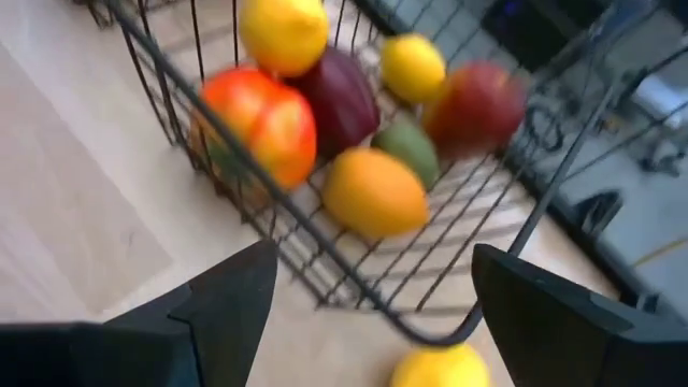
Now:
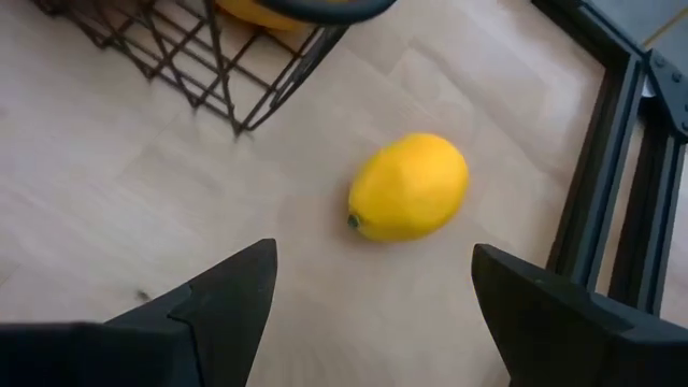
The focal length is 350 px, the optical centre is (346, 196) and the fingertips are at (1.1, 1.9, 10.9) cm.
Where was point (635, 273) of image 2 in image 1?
out of view
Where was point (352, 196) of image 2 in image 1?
[393, 384]
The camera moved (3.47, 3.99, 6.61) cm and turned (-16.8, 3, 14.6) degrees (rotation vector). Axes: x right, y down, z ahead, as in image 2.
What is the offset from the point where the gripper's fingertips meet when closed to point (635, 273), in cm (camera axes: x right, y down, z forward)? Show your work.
Same point in image 1: out of view, so can't triangulate
Depth: about 23.5 cm
Right of the camera: about 19.7 cm
Down from the camera: about 5.2 cm
From the fingertips = (right, down, depth) - fingertips = (19.7, 5.2, 23.5) - (1.1, 1.9, 10.9) = (18.6, 3.3, 12.6) cm
Between the fingers? no
